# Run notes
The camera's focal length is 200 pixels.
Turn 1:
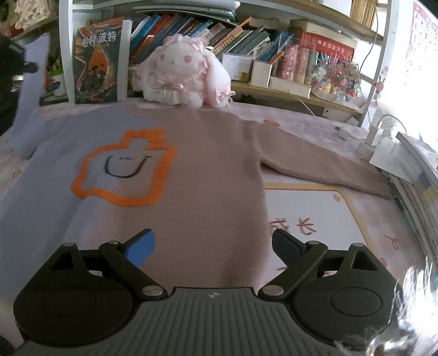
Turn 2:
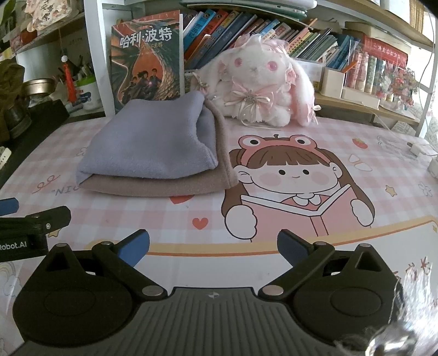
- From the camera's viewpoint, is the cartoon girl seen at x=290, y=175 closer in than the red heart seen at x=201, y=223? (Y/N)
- N
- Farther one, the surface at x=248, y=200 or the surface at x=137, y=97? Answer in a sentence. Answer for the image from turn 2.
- From the camera's viewpoint, the farther of the surface at x=248, y=200 and the surface at x=137, y=97 is the surface at x=137, y=97.
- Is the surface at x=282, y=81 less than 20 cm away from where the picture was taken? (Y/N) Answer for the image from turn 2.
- N
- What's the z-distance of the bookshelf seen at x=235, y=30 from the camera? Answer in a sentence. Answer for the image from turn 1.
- The z-distance from the camera to the bookshelf seen at x=235, y=30 is 44.8 cm.
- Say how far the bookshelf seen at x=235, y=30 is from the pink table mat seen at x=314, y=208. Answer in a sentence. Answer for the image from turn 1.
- The real-world distance between the bookshelf seen at x=235, y=30 and the pink table mat seen at x=314, y=208 is approximately 50.2 cm.
